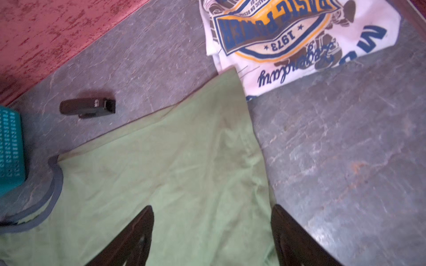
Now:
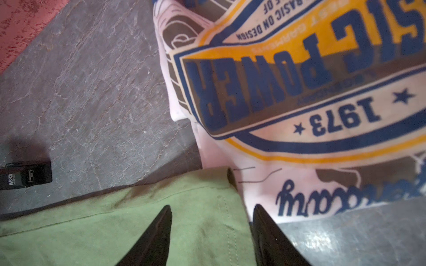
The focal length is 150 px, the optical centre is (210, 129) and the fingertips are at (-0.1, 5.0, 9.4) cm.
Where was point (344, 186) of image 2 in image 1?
[284, 65]
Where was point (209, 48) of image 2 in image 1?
[228, 15]
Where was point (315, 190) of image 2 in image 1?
[273, 70]
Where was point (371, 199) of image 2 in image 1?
[294, 67]
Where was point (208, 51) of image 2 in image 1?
[228, 16]
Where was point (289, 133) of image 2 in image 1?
[262, 49]
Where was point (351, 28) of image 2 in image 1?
[283, 7]
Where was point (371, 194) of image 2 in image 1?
[293, 65]
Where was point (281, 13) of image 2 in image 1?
[257, 4]
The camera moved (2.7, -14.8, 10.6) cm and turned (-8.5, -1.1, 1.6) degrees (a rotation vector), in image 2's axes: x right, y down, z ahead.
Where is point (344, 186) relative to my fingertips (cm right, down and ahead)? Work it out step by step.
Match in image 1: (284, 65)
Lens distortion: small, but non-square pixels can throw off triangulation
Depth by eye ≈ 8.7 cm
Right of the camera ≈ 7.8 cm
Down from the camera ≈ 3.1 cm
From the fingertips = (right, down, depth) - fingertips = (7.8, 3.1, 8.7) - (-0.1, 5.0, 9.4) = (7.9, -1.9, -0.7) cm
Between the fingers? no
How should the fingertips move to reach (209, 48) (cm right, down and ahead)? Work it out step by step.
Match in image 1: (228, 15)
Lens distortion: small, but non-square pixels can throw off triangulation
Depth by eye ≈ 9.6 cm
Right of the camera ≈ -0.1 cm
Down from the camera ≈ -4.8 cm
From the fingertips = (right, down, depth) - fingertips = (-0.1, -4.8, 9.6) - (-0.1, 5.0, 9.4) = (0.0, -9.8, 0.2) cm
Between the fingers? no
